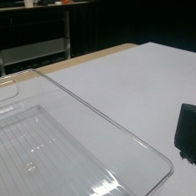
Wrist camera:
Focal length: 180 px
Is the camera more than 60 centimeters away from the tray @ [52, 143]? nope
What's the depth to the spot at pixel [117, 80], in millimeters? approximately 465 millimeters
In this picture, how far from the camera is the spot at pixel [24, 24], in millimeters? approximately 1767 millimeters
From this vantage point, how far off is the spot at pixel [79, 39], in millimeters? approximately 2388 millimeters
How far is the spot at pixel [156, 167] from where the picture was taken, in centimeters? approximately 17.9 centimeters
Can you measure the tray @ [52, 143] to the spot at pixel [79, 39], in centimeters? approximately 228.9 centimeters
